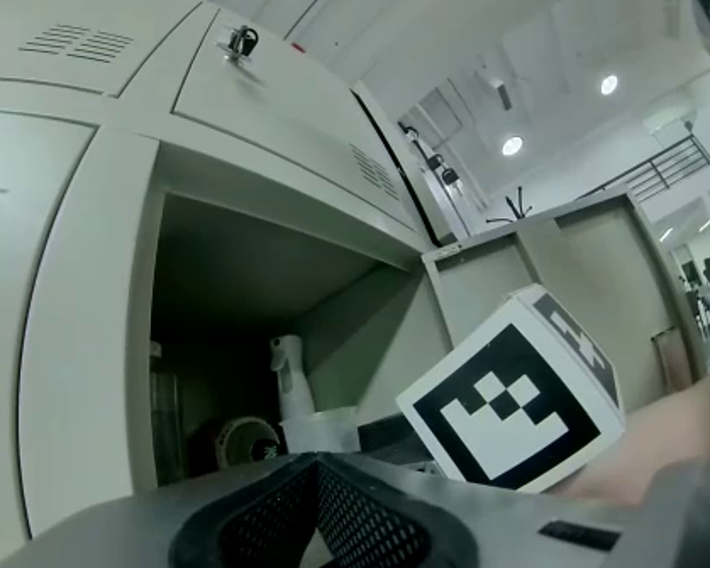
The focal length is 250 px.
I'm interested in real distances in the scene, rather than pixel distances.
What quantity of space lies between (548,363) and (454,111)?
5117 mm

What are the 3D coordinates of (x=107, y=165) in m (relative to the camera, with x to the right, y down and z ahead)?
(-0.095, -0.052, 0.072)

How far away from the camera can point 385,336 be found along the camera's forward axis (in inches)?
12.28

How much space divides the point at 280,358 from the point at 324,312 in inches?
3.88

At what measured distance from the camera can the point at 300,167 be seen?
17.6 cm

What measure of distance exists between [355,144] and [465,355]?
276 mm

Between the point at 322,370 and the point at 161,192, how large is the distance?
32.6cm

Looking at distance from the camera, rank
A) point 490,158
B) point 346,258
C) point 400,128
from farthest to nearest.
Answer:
point 490,158
point 400,128
point 346,258

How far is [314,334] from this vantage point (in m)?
0.40

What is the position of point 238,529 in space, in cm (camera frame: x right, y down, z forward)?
(-2.8, 6.2, 4.2)

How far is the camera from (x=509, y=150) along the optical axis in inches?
187.54

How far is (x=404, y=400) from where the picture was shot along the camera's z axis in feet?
0.34

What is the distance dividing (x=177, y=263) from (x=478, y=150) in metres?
5.78

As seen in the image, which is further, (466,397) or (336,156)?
(336,156)

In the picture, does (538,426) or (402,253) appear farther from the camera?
(402,253)

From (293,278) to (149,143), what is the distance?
232 millimetres

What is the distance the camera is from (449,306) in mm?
256

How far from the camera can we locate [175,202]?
0.16 meters

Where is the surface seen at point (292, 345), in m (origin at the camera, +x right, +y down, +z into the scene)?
(-0.095, 0.093, 0.374)

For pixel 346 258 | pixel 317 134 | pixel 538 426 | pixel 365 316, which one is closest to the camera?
pixel 538 426

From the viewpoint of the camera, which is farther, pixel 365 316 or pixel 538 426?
pixel 365 316

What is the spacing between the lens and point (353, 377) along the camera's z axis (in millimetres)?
333

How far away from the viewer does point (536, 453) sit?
7.0 cm
